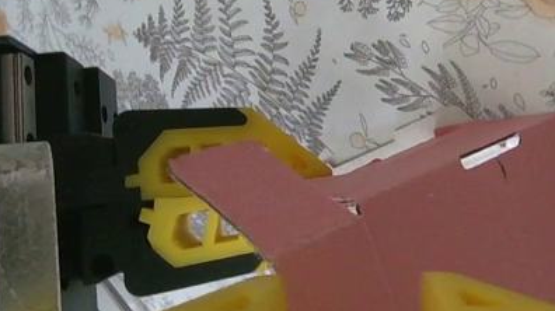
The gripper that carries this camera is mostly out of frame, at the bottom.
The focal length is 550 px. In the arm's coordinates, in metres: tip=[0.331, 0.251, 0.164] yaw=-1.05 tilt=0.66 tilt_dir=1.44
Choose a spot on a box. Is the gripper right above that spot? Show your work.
Box: at (516, 220)
Where the gripper would land: (450, 227)
Offset right in the image ≈ 0.007 m
Offset up in the image ≈ -0.006 m
Image right, in the arm's axes = (cos(yaw), sin(yaw)) = (cos(-1.05), sin(-1.05)) = (0.498, -0.867)
Image up, in the arm's axes = (-sin(yaw), cos(yaw)) = (0.867, 0.498)
Move = offset right · image right + offset up · image up = 0.007 · (0.498, -0.867) + (-0.006) · (0.867, 0.498) = (-0.002, -0.009) m
New position = tip + move = (0.331, 0.251) + (-0.002, -0.009) = (0.329, 0.242) m
Distance to move = √((-0.002)² + (-0.009)²) = 0.009 m
Lined up (within 0.02 m)? 0.009 < 0.02, so yes
